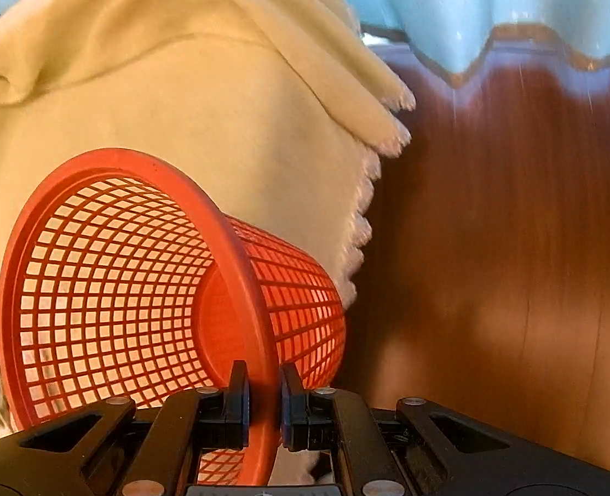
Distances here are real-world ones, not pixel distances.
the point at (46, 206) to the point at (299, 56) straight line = 14.0 inches.
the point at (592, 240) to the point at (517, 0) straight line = 17.4 inches.
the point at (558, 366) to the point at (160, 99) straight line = 30.5 inches.
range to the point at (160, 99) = 18.5 inches.
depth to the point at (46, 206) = 6.5 inches.
